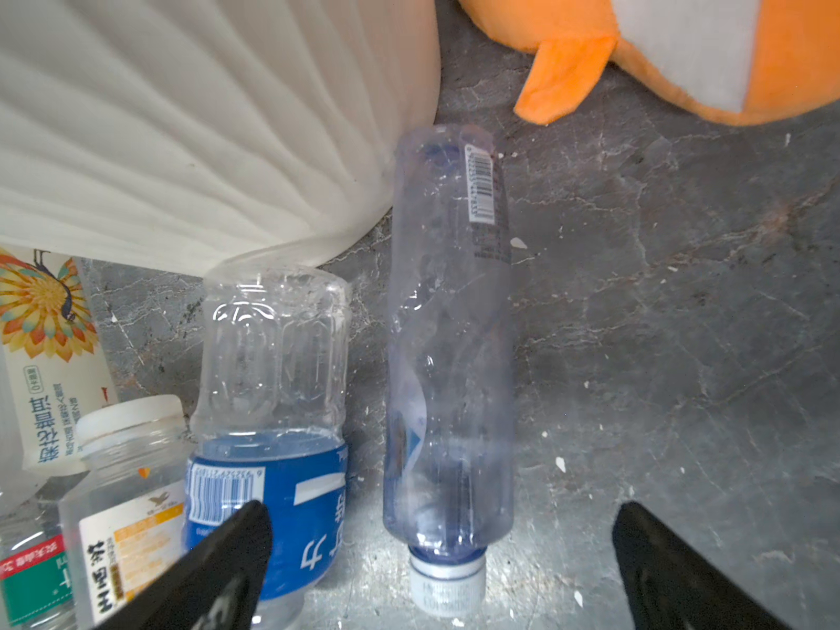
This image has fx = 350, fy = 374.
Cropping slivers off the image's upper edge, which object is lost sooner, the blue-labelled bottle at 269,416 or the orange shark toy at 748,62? the orange shark toy
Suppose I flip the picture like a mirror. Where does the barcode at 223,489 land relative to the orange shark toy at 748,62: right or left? right
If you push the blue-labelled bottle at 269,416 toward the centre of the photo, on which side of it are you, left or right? left
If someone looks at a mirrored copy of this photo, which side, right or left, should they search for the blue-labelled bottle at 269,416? right
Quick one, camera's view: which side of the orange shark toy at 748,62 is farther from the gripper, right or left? right
